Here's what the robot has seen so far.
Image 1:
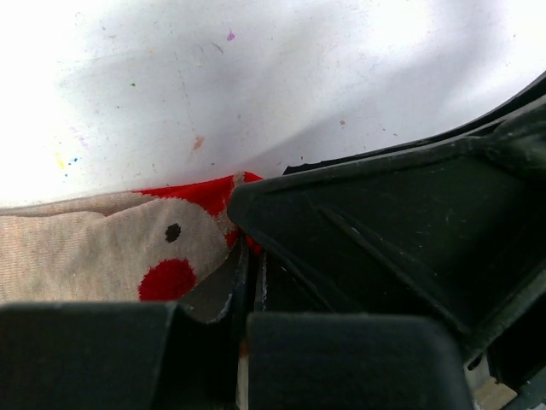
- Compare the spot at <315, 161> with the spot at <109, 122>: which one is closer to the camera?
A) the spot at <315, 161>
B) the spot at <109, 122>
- B
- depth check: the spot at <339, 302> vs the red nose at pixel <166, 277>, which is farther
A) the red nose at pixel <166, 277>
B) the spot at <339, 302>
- A
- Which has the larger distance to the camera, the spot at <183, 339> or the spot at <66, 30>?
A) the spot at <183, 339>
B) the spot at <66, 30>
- B
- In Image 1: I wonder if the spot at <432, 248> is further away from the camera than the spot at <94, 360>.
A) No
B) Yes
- B
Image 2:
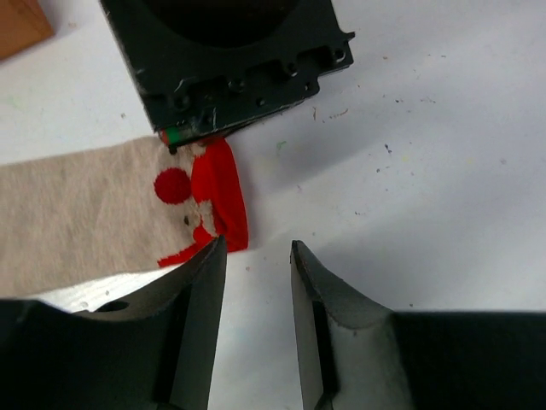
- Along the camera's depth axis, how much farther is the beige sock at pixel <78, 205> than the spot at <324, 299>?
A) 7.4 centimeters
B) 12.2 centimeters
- B
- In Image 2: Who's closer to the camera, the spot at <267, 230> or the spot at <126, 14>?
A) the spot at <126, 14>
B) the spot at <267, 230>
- A
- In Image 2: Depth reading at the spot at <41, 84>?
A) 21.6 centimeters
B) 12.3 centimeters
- A
